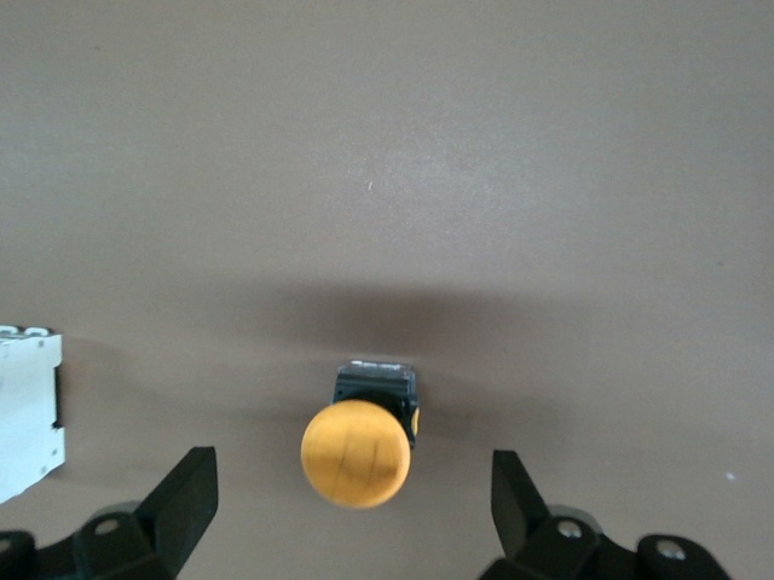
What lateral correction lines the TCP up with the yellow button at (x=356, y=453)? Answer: left by 0.1 centimetres
